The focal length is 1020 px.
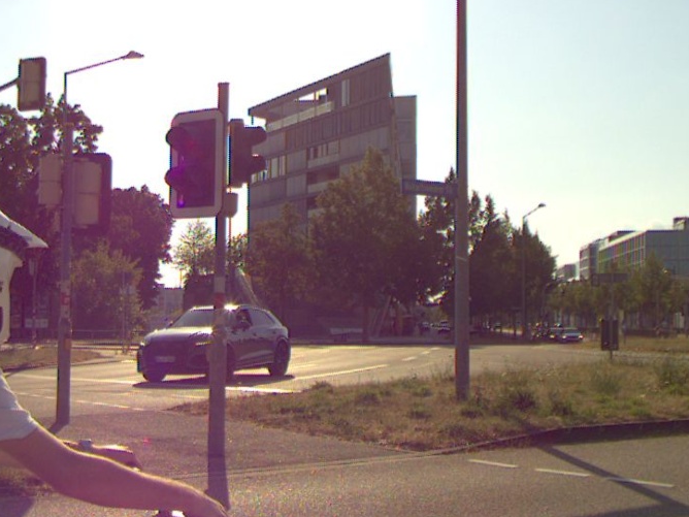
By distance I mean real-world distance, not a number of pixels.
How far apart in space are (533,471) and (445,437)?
73.0 inches

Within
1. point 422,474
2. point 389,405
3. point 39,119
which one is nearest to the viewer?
point 422,474

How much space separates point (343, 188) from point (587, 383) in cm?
5943

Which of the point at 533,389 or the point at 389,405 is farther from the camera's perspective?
the point at 533,389

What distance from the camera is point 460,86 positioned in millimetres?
14908

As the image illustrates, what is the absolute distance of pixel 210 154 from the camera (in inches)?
374

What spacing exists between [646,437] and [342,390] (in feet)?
12.8

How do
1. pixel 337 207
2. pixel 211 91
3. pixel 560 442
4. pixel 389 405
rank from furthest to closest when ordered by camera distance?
1. pixel 337 207
2. pixel 389 405
3. pixel 560 442
4. pixel 211 91

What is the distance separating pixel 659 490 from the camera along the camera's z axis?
8.30 m

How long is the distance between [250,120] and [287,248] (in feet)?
185

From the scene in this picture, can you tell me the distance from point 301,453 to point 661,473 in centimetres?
305

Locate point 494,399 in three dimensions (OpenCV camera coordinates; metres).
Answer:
(1.75, 1.65, 12.70)

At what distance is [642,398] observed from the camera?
1375 centimetres

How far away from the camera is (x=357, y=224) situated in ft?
238

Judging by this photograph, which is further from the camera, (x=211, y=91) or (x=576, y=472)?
(x=211, y=91)

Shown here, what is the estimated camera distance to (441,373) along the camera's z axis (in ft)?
56.8

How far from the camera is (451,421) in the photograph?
1135 centimetres

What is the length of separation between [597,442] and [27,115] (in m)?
59.2

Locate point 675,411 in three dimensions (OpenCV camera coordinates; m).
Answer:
(3.86, 1.76, 12.98)

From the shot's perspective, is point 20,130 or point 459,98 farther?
point 20,130

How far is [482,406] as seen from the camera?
41.3 feet

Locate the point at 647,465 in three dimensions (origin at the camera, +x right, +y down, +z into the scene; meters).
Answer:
(2.57, 1.75, 9.40)

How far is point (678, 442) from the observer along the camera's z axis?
11103 millimetres
